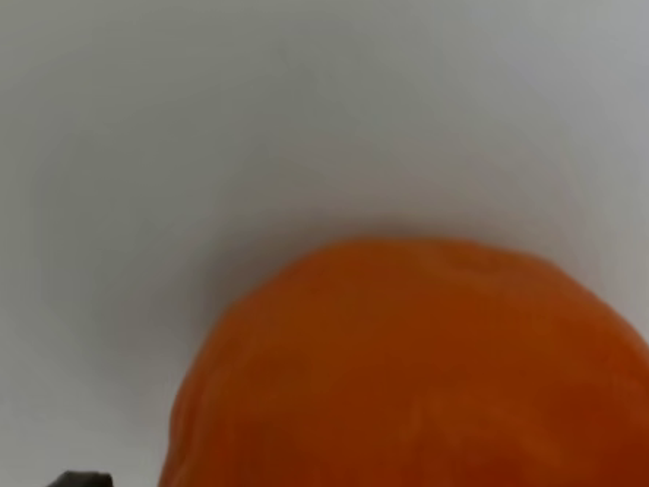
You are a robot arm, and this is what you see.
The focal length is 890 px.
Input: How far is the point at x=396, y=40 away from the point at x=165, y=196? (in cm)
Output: around 4.4 cm
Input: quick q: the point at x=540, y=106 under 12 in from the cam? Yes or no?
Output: yes
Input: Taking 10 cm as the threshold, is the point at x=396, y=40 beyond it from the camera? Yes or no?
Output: yes
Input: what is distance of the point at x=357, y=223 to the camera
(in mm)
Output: around 148 mm
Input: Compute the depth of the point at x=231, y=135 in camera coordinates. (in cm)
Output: around 14.3 cm
